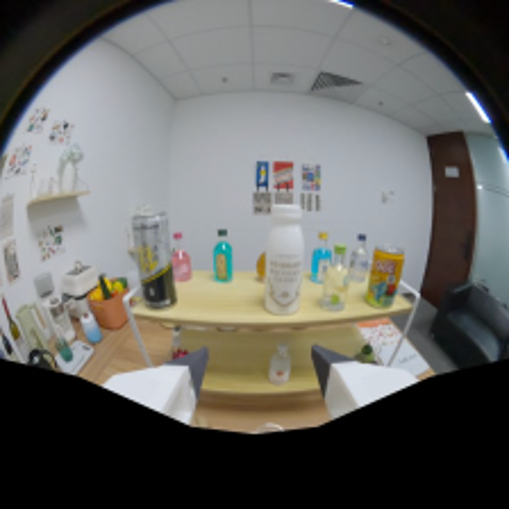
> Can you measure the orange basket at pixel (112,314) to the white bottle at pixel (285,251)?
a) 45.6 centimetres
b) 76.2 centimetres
b) 76.2 centimetres
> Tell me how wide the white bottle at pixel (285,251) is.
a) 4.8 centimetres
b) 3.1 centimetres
a) 4.8 centimetres
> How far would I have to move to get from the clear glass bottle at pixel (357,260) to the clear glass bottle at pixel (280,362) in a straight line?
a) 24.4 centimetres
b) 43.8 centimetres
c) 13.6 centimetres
a) 24.4 centimetres
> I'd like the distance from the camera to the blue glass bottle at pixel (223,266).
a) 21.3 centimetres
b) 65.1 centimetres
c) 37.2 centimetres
c) 37.2 centimetres
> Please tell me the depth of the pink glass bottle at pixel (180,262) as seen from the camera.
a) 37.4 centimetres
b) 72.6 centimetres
a) 37.4 centimetres
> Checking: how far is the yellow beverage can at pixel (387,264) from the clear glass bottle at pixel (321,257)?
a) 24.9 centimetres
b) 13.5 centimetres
b) 13.5 centimetres
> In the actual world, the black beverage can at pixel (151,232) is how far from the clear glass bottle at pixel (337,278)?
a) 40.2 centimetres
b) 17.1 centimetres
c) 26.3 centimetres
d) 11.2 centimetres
c) 26.3 centimetres
